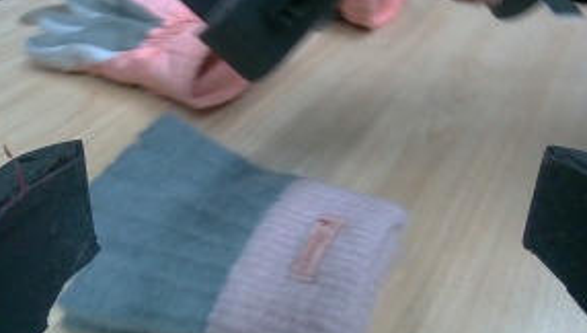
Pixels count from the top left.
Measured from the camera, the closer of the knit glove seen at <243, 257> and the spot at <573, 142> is the knit glove seen at <243, 257>.
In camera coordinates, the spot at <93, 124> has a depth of eleven inches.
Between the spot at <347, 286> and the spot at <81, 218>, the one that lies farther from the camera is the spot at <347, 286>.
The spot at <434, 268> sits eight inches from the camera.
